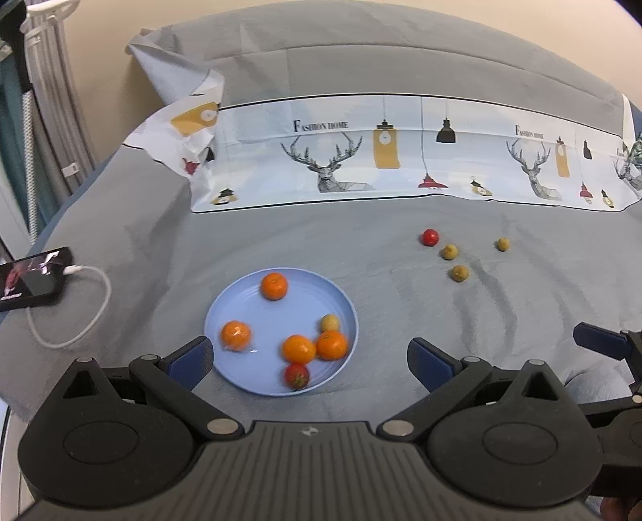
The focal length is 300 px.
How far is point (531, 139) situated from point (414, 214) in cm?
50.8

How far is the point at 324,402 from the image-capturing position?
320 mm

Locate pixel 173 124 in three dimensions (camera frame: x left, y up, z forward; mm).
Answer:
(295, 305, 529)

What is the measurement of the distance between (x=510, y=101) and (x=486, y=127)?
0.396ft

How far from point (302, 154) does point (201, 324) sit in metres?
0.470

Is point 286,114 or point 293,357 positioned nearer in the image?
point 293,357

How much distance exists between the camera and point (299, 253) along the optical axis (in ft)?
1.645

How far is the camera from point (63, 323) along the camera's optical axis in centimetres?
21.9

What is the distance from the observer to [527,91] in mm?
568

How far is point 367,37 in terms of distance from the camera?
522 mm

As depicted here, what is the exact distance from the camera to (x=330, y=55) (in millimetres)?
547

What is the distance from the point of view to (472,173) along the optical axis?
0.678 meters

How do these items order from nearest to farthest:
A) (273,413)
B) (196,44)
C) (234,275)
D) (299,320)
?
(273,413)
(299,320)
(234,275)
(196,44)

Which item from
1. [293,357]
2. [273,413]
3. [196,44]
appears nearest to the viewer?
[273,413]

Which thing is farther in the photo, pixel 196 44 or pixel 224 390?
pixel 196 44

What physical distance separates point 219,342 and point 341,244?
26.7 centimetres

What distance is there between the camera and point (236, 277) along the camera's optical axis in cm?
46.0

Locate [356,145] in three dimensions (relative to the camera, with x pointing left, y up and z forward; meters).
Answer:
(-0.105, 0.294, 0.669)

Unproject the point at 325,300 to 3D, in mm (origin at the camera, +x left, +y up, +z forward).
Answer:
(-17, -45, 418)

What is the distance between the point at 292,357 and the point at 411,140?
59.1 centimetres

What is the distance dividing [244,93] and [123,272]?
1.588ft

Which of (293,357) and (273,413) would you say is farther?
(293,357)

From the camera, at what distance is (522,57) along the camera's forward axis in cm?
51.7
